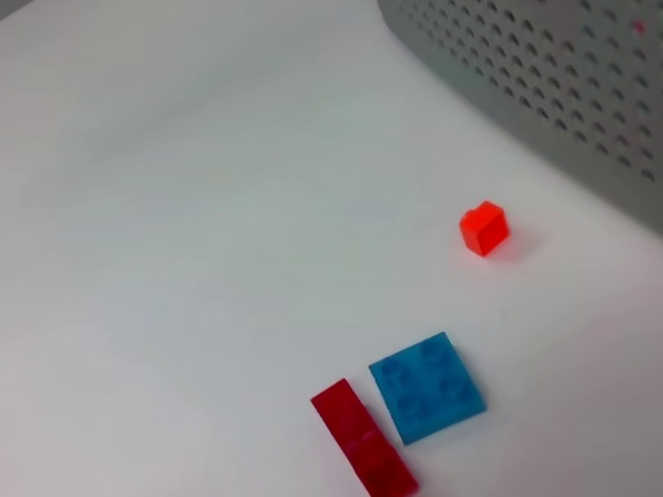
the small orange-red block near (485, 227) physical width: 2.0 centimetres
the dark red block near (365, 445) z distance from camera: 28.9 centimetres
